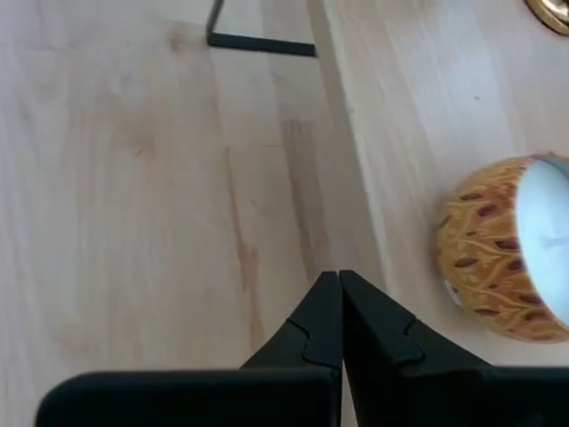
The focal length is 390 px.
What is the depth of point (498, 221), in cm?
11.3
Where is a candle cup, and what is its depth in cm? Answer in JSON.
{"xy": [534, 262], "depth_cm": 11.3}
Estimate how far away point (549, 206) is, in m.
0.122
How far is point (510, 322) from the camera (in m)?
0.114
